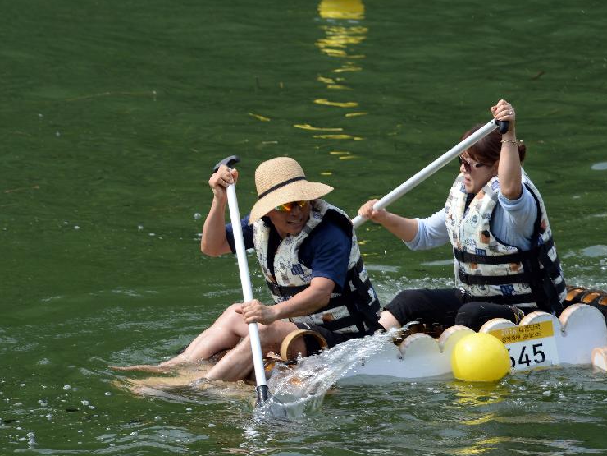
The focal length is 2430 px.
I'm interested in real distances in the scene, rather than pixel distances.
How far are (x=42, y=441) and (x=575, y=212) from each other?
774 centimetres

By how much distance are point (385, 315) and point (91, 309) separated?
8.28 feet

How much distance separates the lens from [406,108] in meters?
22.7

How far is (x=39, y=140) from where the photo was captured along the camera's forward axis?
2083 centimetres

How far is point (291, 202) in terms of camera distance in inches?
454

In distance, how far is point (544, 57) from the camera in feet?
84.2

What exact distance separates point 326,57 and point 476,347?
14089mm

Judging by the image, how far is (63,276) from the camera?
15.7 meters

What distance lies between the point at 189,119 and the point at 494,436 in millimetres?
11885

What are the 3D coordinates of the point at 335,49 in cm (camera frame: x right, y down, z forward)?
(35, -193, 2645)

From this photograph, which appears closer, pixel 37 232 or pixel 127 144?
pixel 37 232

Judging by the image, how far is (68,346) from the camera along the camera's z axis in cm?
1343

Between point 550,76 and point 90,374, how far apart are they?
41.4 feet

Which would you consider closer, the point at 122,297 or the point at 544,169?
the point at 122,297

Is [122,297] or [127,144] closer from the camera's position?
[122,297]

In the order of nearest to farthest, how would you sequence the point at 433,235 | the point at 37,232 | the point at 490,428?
1. the point at 490,428
2. the point at 433,235
3. the point at 37,232

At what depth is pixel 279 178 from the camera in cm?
1173

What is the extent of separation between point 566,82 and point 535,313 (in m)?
12.0

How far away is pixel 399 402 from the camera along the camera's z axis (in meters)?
11.6

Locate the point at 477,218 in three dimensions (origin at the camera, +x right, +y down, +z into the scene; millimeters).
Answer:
(874, -45, 12209)

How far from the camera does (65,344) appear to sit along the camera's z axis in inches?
531

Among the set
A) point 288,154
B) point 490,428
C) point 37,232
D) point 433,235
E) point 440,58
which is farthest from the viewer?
point 440,58

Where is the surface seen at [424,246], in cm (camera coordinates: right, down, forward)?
(66, 10, 1333)
